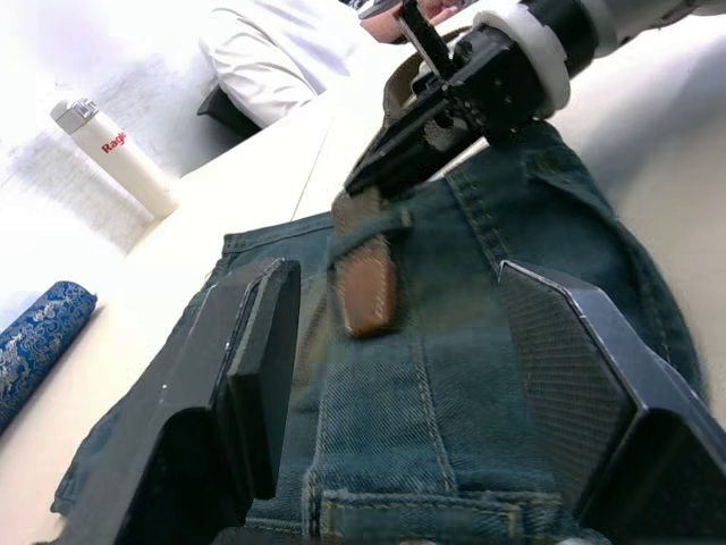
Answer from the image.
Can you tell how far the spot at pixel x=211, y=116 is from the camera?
86.4 cm
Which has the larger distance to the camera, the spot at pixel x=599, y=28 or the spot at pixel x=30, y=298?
the spot at pixel x=30, y=298
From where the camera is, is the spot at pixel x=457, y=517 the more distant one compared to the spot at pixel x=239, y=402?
yes
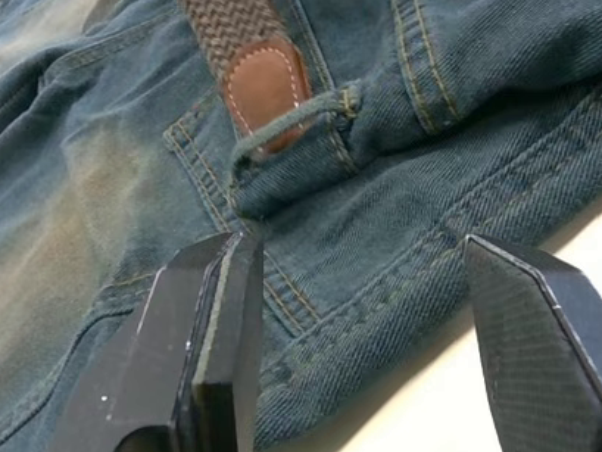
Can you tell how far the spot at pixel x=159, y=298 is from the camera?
7.1 cm
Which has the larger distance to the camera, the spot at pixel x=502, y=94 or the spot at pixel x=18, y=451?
the spot at pixel x=18, y=451
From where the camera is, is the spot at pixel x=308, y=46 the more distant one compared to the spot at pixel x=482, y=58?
yes
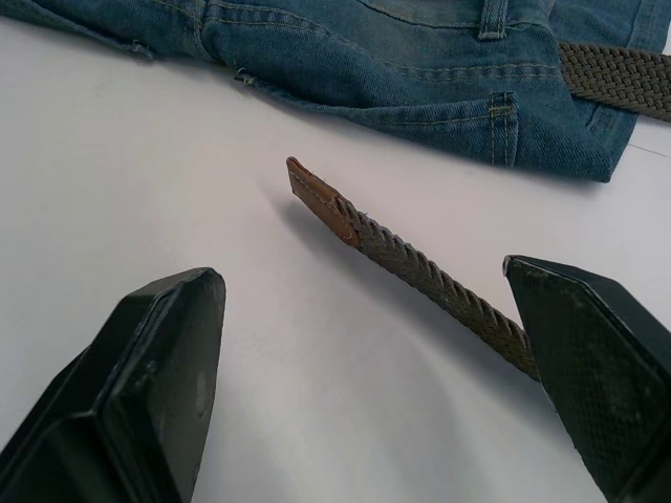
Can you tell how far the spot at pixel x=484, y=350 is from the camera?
13.2 cm
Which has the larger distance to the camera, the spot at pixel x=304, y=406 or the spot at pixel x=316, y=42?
the spot at pixel x=316, y=42
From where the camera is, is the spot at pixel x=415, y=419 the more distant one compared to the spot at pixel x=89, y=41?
no
